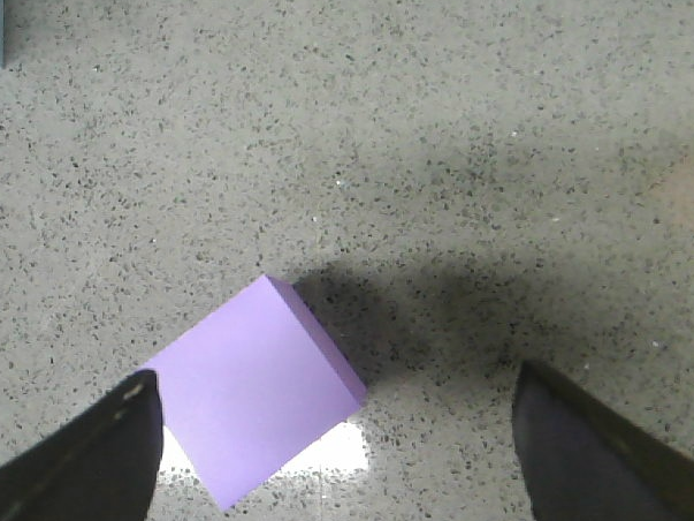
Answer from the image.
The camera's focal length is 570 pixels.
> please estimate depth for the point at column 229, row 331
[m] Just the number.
0.203
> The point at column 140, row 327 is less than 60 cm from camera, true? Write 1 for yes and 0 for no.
1
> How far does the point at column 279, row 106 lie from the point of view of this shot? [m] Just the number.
0.276
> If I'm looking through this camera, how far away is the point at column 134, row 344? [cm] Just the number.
26.7
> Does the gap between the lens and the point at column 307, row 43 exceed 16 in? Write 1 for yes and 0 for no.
0
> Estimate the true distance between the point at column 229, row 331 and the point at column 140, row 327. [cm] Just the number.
8.5
